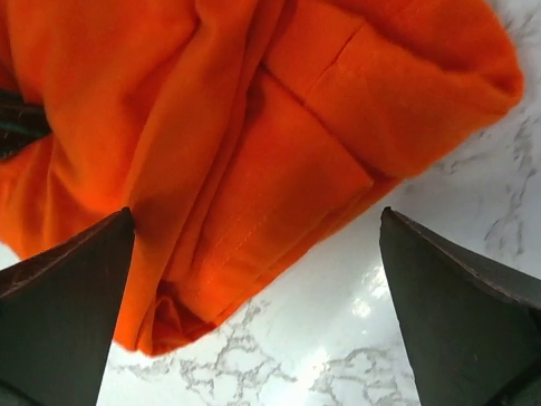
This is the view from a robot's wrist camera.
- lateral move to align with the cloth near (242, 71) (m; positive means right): -0.004
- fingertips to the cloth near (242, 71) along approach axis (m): 0.026
